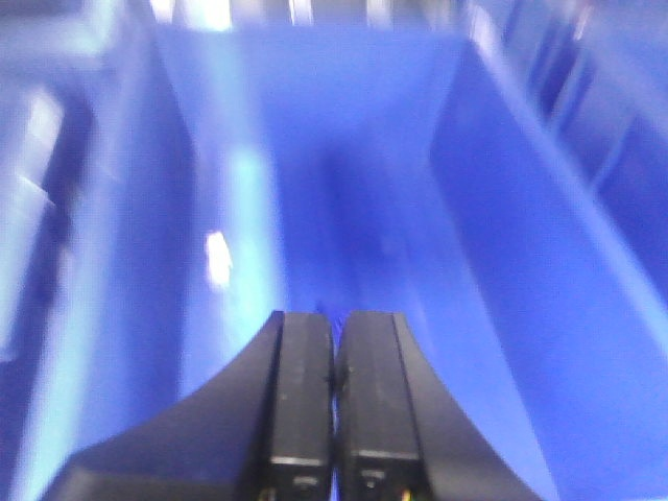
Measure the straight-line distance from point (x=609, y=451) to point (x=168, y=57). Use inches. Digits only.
19.4
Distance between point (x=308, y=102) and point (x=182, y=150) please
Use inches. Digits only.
5.9
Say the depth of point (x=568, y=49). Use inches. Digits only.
22.5
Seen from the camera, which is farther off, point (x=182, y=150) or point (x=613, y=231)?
point (x=182, y=150)
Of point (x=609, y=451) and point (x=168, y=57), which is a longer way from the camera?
point (x=168, y=57)
